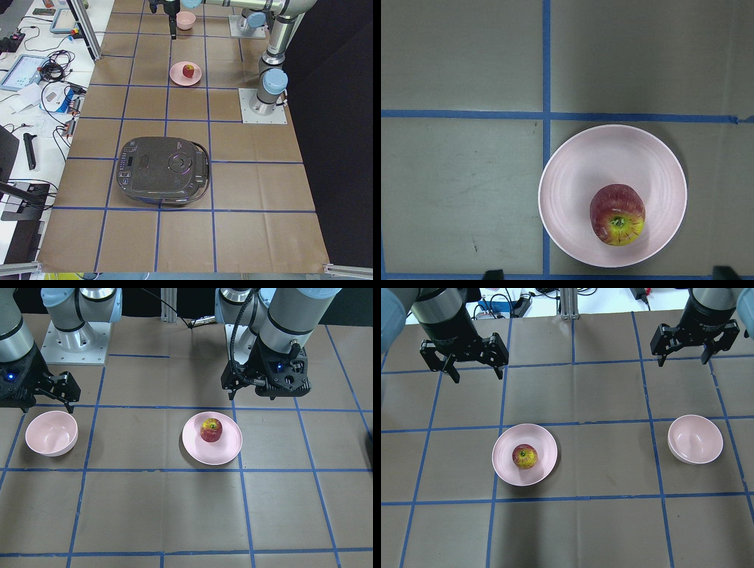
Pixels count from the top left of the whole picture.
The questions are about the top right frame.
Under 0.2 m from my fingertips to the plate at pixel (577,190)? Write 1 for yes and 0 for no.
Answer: 0
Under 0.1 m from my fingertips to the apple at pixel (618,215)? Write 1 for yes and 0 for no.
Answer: 0
